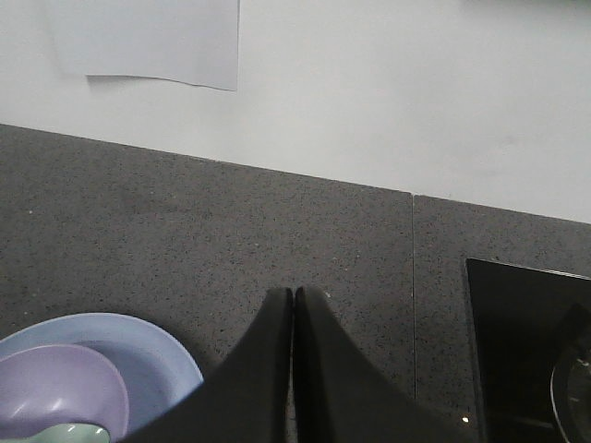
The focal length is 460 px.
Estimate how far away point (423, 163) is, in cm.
57.2
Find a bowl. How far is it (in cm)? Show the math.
Position in the image: (58, 383)
Edges: (64, 422), (65, 345)
Size in the image = sqrt((65 - 64)**2 + (422 - 345)**2) = 77 px
True size ~ 6.3 cm
Distance from the camera = focal length * true size / size in the image = 460 * 6.3 / 77 = 37.6 cm
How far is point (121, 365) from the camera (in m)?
0.394
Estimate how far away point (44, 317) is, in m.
0.435
